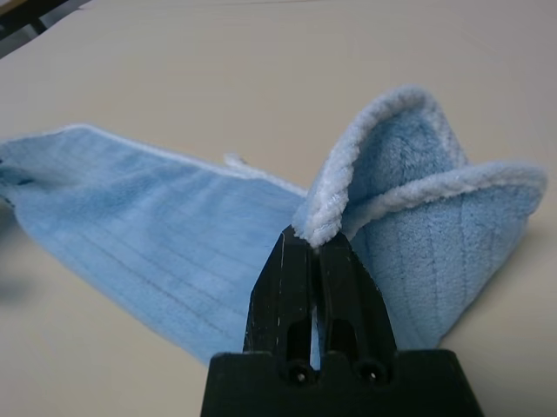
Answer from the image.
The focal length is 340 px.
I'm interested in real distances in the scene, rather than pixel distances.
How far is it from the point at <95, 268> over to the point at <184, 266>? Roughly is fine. 7 cm
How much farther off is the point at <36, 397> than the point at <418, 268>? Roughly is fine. 4 cm
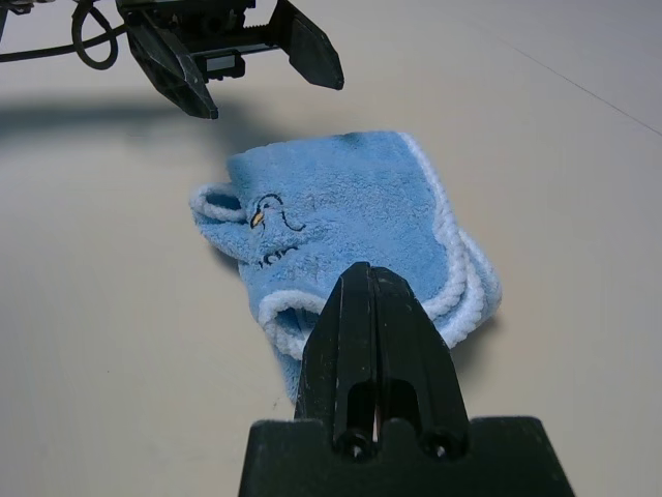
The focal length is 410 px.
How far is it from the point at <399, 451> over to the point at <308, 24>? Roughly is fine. 23 cm
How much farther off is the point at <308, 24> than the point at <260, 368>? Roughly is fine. 4 cm
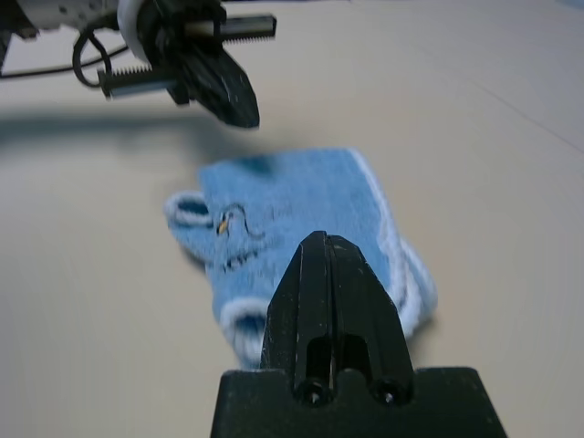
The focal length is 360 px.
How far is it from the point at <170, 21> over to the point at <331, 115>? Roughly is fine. 20 cm
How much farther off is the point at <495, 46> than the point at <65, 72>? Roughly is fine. 24 cm
